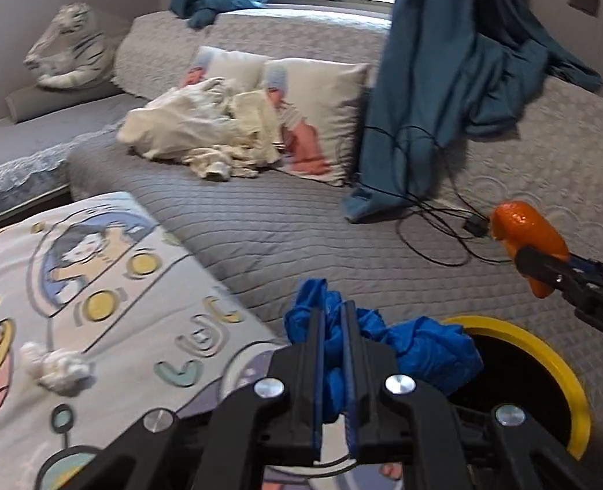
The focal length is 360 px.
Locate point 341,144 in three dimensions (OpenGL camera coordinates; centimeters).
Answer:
(11.5, 29.4, -100.9)

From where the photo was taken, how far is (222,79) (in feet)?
3.560

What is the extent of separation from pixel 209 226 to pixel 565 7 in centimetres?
139.7

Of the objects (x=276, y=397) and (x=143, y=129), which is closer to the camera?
(x=276, y=397)

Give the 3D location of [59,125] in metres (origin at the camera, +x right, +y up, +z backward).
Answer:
(-1.159, 0.543, -1.324)

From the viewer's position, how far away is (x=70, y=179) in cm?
115.0

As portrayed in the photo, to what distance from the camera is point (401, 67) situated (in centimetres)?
92.6

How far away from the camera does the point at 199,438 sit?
7.0cm

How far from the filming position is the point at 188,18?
4.921ft

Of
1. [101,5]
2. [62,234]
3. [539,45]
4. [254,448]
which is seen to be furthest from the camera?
[101,5]

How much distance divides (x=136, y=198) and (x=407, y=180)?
29.91 inches

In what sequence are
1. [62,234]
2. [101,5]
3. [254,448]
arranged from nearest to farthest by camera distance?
1. [254,448]
2. [62,234]
3. [101,5]

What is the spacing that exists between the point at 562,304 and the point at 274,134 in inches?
36.20

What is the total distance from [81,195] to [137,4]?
1.634 metres

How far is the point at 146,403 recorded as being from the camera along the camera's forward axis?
0.961 ft

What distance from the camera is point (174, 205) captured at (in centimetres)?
82.8

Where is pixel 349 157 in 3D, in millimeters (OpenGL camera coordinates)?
(140, 258, -1022)

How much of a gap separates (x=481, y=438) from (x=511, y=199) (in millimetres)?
1016

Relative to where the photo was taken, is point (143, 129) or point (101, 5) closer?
point (143, 129)

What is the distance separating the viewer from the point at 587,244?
0.783 metres

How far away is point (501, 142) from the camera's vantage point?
2.827ft

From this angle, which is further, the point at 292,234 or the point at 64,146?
the point at 64,146

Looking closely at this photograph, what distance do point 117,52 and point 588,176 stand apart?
239.9 centimetres
